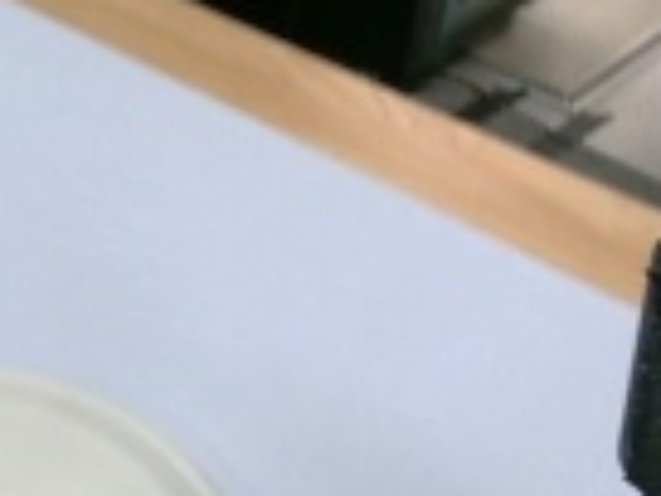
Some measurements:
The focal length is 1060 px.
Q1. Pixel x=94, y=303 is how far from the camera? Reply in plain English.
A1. Estimated at 40 centimetres.

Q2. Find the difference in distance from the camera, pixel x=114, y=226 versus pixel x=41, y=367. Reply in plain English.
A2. Around 7 centimetres, I think.

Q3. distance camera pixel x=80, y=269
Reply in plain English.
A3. 41 centimetres.

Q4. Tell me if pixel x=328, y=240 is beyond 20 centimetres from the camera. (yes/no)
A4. Yes.

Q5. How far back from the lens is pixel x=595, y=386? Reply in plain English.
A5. The depth is 39 centimetres.

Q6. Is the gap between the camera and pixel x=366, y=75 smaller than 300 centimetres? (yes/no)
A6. Yes.

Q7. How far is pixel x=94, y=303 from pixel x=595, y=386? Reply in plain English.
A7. Somewhere around 18 centimetres.

